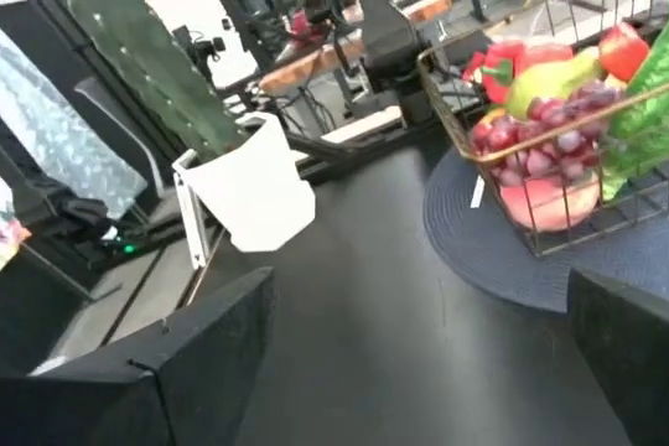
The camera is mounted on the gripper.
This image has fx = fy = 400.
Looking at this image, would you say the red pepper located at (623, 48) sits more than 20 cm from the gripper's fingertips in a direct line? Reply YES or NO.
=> YES.
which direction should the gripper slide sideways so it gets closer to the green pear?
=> right
